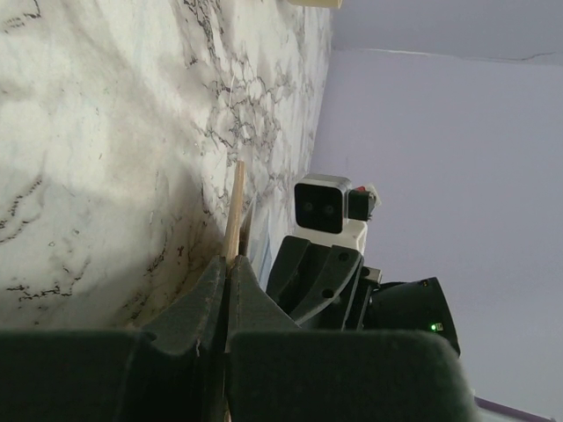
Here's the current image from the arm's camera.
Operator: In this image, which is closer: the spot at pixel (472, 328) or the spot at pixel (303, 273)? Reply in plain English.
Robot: Going with the spot at pixel (303, 273).
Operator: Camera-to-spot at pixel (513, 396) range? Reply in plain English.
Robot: 70 cm, roughly.
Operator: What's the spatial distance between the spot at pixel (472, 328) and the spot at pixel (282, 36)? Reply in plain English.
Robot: approx 65 cm
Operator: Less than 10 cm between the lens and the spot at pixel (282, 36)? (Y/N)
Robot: N.
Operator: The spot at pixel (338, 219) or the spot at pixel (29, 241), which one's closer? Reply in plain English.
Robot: Looks like the spot at pixel (29, 241).
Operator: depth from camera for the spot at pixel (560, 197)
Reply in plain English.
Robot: It's roughly 75 cm from the lens.
